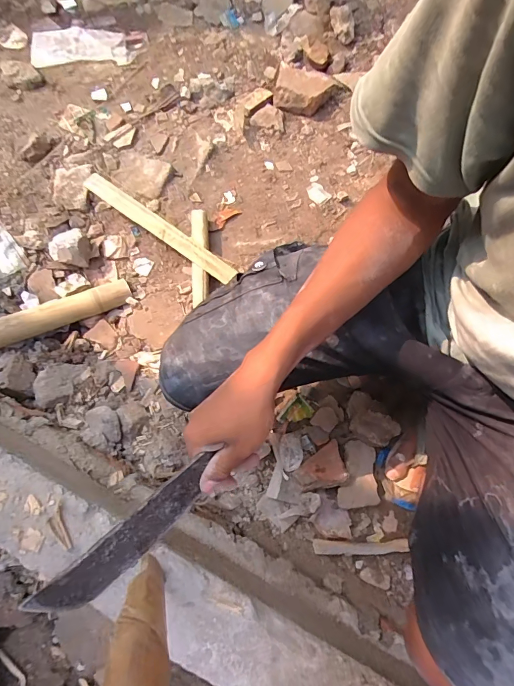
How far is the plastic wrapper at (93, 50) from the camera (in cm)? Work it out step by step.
Edges: (30, 47), (143, 44)
Real size: about 30.3 cm
Apparent size = sqrt((143 - 30)^2 + (47 - 44)^2) = 113 px
Focal length: about 380 px
Distance from the camera = focal length * real size / apparent size = 380 * 30.3 / 113 = 101.9 cm
